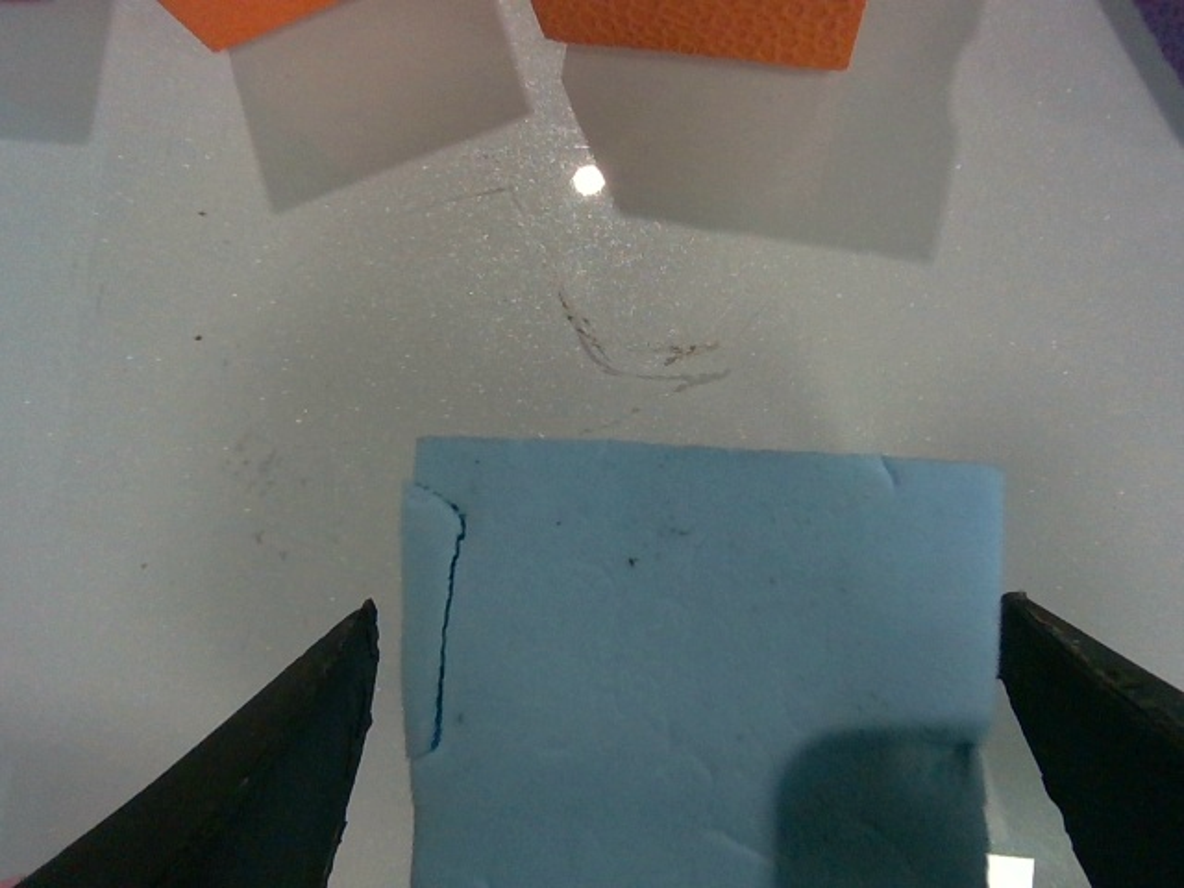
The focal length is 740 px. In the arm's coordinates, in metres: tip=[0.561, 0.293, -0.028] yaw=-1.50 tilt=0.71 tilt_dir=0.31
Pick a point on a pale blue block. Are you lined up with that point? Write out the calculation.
Pale blue block: pixel (703, 631)
Spot straight below the gripper: (650, 618)
Gap right in the picture: about 0.008 m
Gap up in the picture: about 0.000 m
Picture right, in the arm's axes = (cos(yaw), sin(yaw)) = (cos(-1.50), sin(-1.50)) = (0.071, -0.997)
Picture up, in the arm's axes = (-sin(yaw), cos(yaw)) = (0.997, 0.071)
Move = gap right * picture right + gap up * picture up = 0.008 * (0.071, -0.997) + 0.000 * (0.997, 0.071) = (0.001, -0.008) m
New position = tip + move = (0.561, 0.293) + (0.001, -0.008) = (0.562, 0.285) m
Distance to move = sqrt(0.001^2 + (-0.008)^2) = 0.008 m
Lined up (within 0.02 m)? 0.008 < 0.02, so yes
